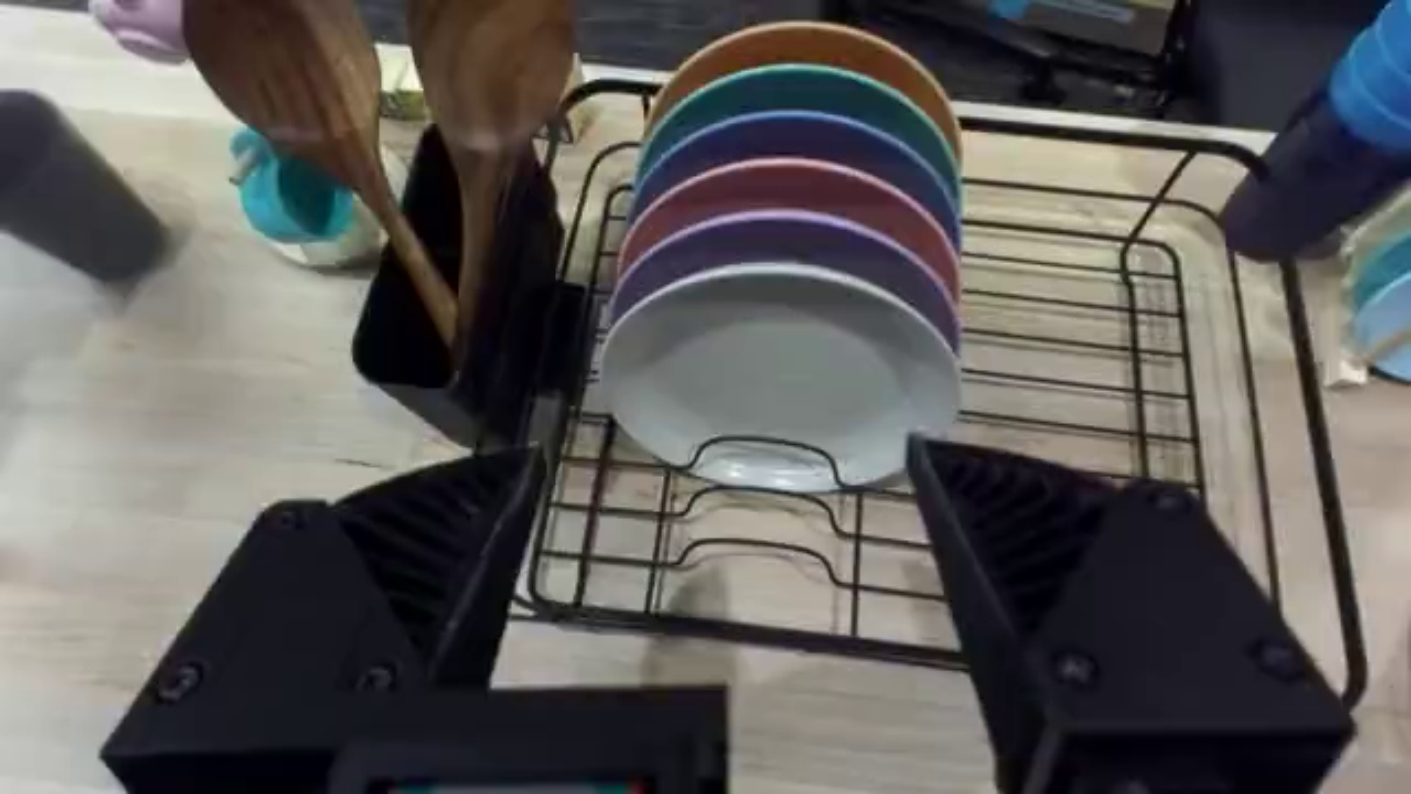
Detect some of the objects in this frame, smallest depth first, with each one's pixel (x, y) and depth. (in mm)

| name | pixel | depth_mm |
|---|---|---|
| purple plate | [805, 237] | 339 |
| wooden spoon | [305, 73] | 342 |
| wooden spoon | [490, 71] | 347 |
| blue plate | [876, 153] | 363 |
| blue plate | [779, 87] | 372 |
| orange plate | [799, 43] | 381 |
| black utensil holder | [477, 395] | 383 |
| white plate | [792, 378] | 407 |
| blue cup | [1363, 111] | 410 |
| dark gray cup | [58, 195] | 438 |
| blue cup | [287, 199] | 450 |
| black wire dish rack | [1112, 336] | 506 |

